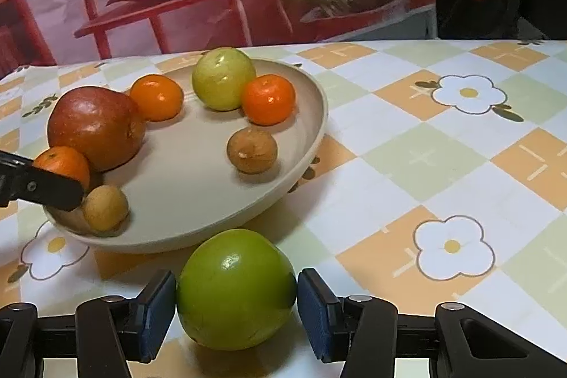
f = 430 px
1. Tell me the distance from the viewpoint to the green fruit @ (235, 284). Roughly is fine.
14 centimeters
2. Range to the pale round bowl? Roughly is fine.
26 centimeters
3. For a two-finger grasp, how wide is the green fruit @ (235, 284)? Roughly is fine.
4 centimeters
